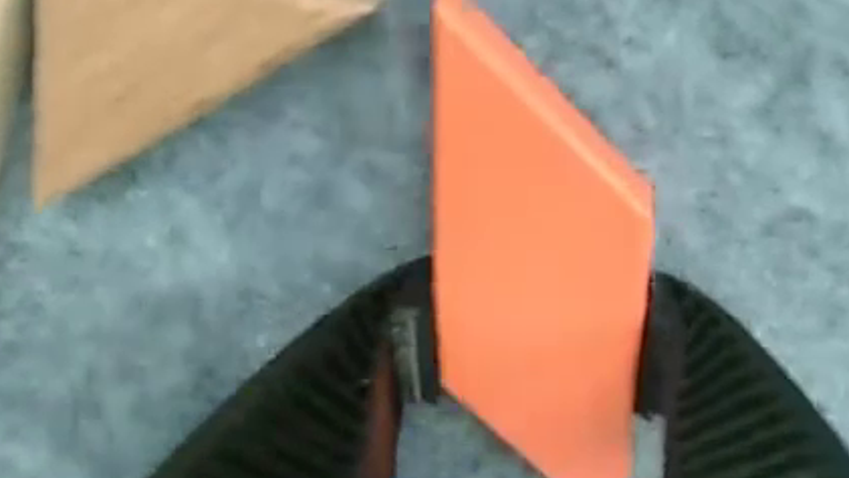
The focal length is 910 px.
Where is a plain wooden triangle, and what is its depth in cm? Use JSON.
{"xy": [144, 41], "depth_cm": 10.0}
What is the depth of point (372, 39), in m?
0.110
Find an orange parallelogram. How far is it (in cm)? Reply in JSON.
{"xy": [531, 241], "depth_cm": 10.4}
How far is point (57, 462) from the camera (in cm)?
13.2
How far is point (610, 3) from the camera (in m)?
0.108
